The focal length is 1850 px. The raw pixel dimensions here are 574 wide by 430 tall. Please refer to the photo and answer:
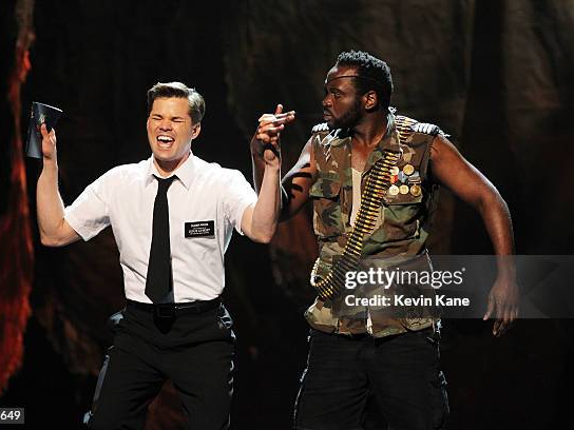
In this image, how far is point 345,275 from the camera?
301 inches

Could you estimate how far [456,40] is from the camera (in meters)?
9.36

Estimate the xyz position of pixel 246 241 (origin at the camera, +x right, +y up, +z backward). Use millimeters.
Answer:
(-219, -145, -9967)

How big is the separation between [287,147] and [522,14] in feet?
4.68

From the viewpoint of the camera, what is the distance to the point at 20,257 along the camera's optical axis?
10303mm

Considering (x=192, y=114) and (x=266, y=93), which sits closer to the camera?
(x=192, y=114)

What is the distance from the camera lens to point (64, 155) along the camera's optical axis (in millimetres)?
10054

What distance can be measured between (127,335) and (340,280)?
925mm

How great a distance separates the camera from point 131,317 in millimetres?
7757

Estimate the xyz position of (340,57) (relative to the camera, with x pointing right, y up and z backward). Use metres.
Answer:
(0.23, 0.67, -7.90)

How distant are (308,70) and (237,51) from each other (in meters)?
0.41

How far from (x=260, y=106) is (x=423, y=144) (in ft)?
6.96

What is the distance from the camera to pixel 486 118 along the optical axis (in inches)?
369

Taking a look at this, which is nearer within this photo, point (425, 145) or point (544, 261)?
point (425, 145)

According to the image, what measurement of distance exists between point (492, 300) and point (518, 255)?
67.5 inches

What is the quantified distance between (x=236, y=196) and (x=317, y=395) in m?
0.90

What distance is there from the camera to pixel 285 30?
9.63 metres

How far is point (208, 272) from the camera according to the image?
7822mm

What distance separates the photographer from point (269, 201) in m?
7.28

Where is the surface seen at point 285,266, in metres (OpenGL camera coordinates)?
(-0.01, -0.27, -9.85)
